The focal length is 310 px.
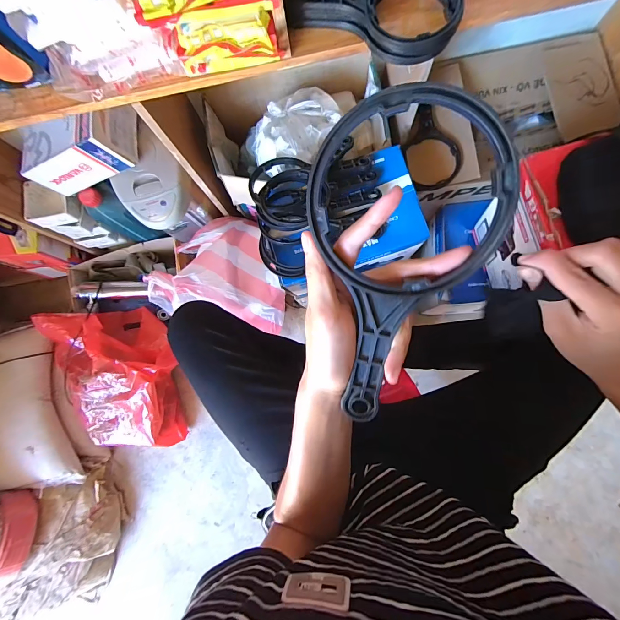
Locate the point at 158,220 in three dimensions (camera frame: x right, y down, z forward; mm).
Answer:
(-369, -219, 764)

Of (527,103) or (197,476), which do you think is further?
(197,476)

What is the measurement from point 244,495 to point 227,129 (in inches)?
44.79

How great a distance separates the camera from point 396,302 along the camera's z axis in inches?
9.24

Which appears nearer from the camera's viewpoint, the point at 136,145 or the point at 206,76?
the point at 206,76

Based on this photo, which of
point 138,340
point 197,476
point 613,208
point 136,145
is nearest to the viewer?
point 613,208

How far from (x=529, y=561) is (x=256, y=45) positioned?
0.649m

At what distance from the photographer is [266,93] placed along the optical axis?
0.771 metres

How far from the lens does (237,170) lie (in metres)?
0.795

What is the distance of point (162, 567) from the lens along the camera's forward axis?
1060mm

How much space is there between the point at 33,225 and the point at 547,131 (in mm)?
1303

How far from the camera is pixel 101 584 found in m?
1.090

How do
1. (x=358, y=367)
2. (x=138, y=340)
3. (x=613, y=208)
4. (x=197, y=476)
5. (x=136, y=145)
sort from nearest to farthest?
(x=358, y=367) < (x=613, y=208) < (x=136, y=145) < (x=138, y=340) < (x=197, y=476)

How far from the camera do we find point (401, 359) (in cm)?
24.2

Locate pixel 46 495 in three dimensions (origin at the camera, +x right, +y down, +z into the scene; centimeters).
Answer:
(-85.0, 59.6, 101.3)

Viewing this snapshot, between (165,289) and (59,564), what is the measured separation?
0.977 meters

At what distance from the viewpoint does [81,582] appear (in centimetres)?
103.5

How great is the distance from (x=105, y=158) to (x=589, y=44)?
3.650 feet

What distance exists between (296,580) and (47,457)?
115.5cm

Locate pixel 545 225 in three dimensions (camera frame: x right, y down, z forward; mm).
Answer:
(384, -139, 513)

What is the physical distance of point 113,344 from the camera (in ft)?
3.141

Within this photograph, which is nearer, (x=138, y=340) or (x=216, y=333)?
(x=216, y=333)

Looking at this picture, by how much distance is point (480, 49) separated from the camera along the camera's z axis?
28.74 inches
